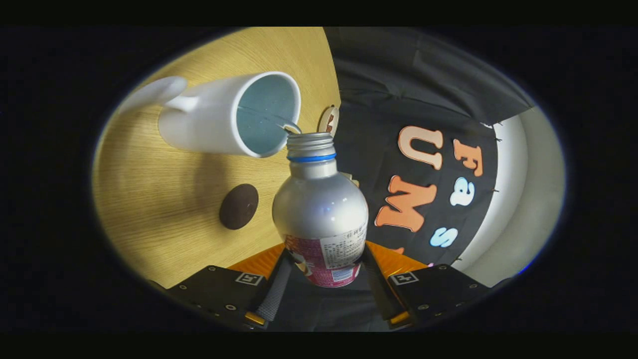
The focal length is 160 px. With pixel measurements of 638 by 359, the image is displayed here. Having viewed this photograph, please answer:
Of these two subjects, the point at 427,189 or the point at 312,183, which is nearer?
the point at 312,183

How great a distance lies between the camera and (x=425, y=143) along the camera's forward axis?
2.574 feet

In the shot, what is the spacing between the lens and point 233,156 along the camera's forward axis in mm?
222

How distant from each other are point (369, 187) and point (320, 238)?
0.82 meters

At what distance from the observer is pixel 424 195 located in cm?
78.7

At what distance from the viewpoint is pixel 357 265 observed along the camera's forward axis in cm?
12.8

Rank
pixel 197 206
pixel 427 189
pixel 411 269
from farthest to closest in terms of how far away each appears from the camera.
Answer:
pixel 427 189 → pixel 197 206 → pixel 411 269

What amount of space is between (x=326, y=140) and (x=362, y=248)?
0.10 m

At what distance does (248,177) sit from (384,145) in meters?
0.78

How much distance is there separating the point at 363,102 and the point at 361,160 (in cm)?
44.0

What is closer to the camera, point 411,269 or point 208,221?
point 411,269

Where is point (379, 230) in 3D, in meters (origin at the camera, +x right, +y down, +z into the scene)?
(0.320, 0.321, 0.853)

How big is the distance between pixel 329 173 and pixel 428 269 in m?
0.10

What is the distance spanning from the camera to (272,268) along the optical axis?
9.4cm

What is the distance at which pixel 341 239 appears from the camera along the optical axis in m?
0.10

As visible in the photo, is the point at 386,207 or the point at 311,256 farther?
the point at 386,207

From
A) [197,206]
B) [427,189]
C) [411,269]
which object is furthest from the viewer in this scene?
[427,189]

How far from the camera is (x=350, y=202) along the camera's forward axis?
9.8cm

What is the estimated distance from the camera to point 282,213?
0.10m

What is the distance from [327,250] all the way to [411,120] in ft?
3.32

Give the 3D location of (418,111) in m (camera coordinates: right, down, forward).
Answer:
(0.598, -0.513, 0.785)

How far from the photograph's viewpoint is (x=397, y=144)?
0.82 m

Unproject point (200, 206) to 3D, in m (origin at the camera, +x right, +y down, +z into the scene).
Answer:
(-0.169, 0.038, 0.168)
